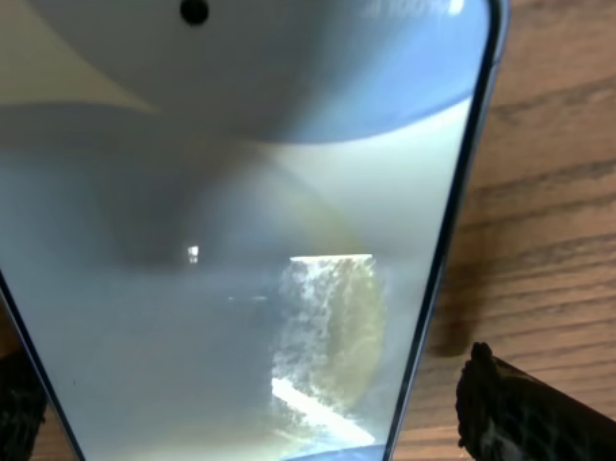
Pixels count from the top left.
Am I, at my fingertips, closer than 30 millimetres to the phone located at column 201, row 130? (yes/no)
no
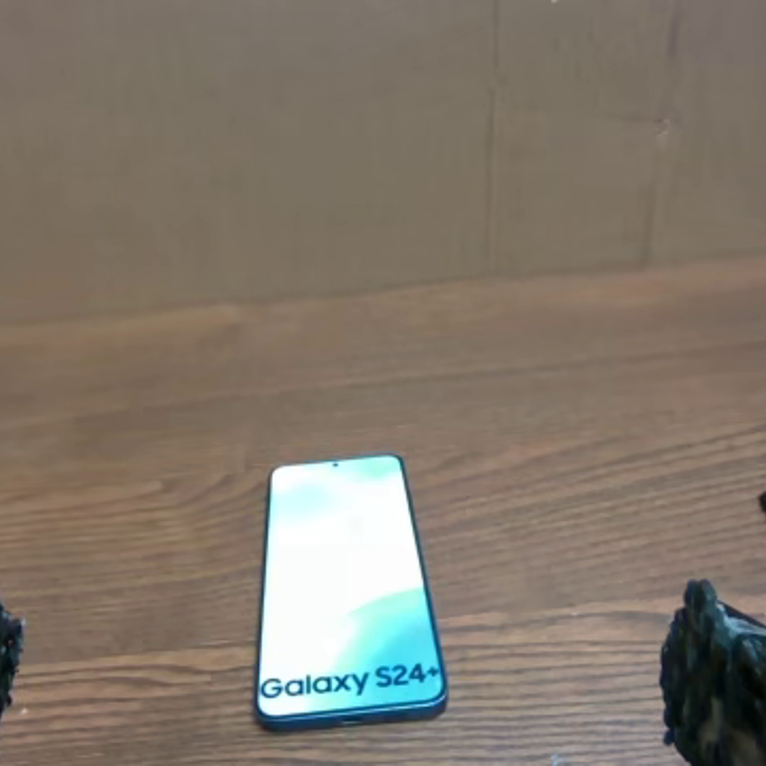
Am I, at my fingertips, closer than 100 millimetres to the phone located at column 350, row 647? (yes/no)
no
